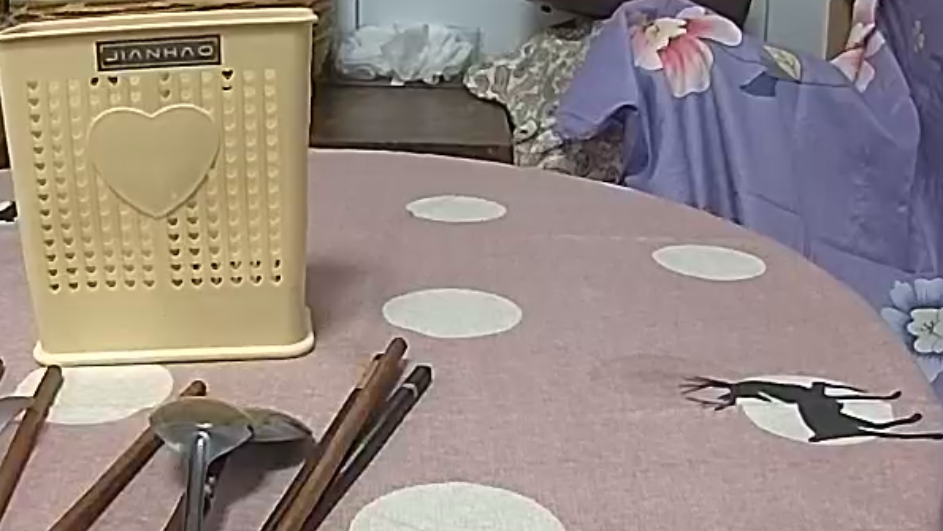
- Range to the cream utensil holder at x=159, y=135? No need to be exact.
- 41 centimetres
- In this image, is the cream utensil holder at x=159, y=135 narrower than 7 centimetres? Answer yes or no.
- No
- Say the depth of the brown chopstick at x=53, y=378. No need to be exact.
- 41 centimetres
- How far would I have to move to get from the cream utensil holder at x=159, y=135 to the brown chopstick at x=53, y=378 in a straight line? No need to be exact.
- 12 centimetres
